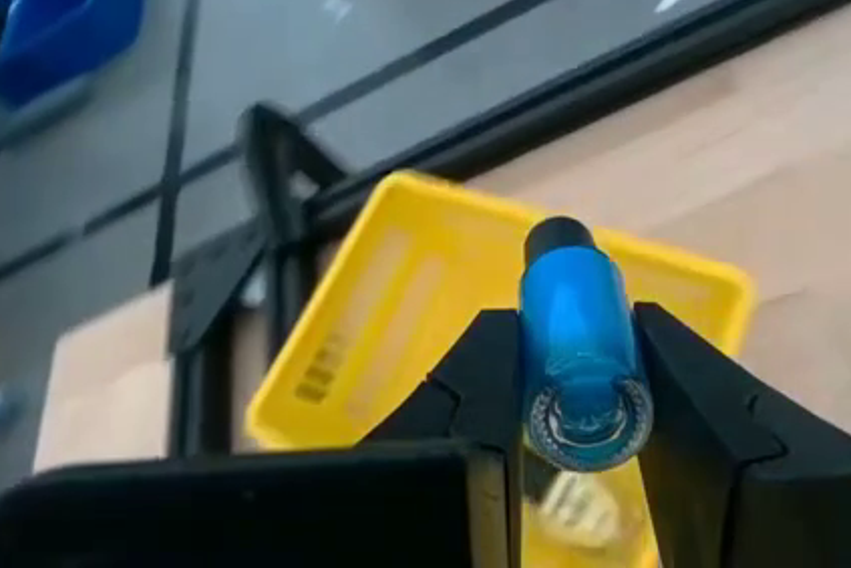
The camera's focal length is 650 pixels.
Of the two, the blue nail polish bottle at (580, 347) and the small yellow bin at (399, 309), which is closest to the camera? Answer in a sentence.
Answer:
Of the small yellow bin at (399, 309) and the blue nail polish bottle at (580, 347), the one nearer the lens is the blue nail polish bottle.
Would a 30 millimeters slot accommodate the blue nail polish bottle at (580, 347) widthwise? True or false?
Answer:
True
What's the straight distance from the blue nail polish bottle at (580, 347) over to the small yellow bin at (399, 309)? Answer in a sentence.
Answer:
In the real scene, the blue nail polish bottle at (580, 347) and the small yellow bin at (399, 309) are separated by 205 millimeters, point to point.
